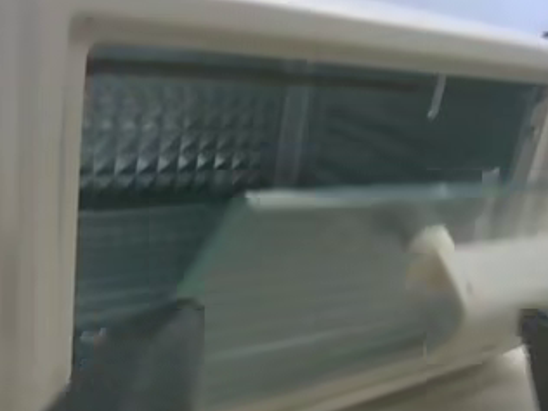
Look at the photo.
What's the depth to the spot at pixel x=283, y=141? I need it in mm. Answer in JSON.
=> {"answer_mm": 456}
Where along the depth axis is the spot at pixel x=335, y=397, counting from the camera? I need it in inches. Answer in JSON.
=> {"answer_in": 10.9}
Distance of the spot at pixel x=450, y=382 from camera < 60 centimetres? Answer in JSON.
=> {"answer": true}
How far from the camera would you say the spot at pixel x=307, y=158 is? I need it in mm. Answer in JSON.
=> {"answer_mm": 450}
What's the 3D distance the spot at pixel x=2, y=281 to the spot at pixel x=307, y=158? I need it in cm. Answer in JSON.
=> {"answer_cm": 27.3}
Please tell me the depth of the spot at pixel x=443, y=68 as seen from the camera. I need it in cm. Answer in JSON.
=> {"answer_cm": 26.8}
